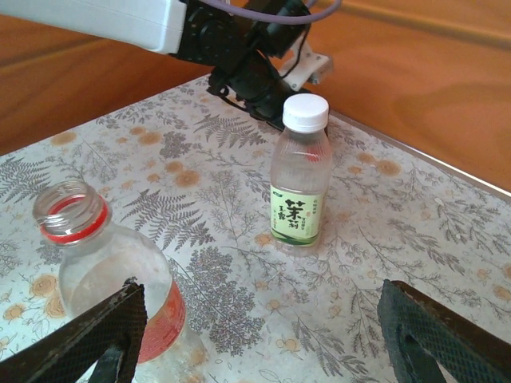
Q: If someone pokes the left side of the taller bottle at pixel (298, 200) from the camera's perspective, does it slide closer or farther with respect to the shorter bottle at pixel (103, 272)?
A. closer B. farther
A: B.
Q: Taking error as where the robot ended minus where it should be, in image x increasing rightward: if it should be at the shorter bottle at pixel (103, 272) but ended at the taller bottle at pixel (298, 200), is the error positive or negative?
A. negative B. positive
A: B.
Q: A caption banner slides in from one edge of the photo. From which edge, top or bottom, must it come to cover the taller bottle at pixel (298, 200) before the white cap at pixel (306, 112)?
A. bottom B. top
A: A.
